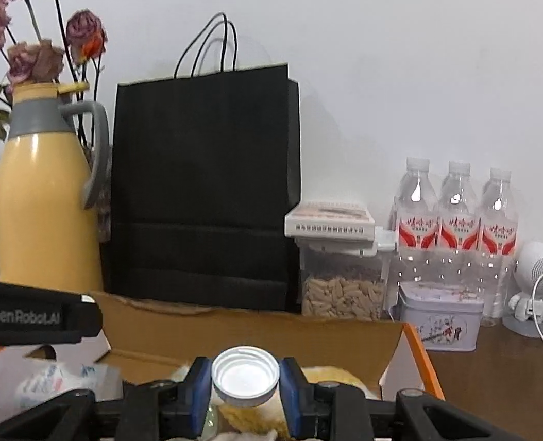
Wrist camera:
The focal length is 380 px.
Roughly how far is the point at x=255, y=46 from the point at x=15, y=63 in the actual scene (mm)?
348
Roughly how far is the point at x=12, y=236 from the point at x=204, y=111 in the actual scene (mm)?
280
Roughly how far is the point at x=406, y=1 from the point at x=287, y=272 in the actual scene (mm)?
449
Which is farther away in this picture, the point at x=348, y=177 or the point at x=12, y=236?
point at x=348, y=177
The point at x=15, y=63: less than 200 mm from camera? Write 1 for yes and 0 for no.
0
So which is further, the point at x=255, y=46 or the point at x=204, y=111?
point at x=255, y=46
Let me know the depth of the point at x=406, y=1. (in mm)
494
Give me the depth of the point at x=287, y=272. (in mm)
458
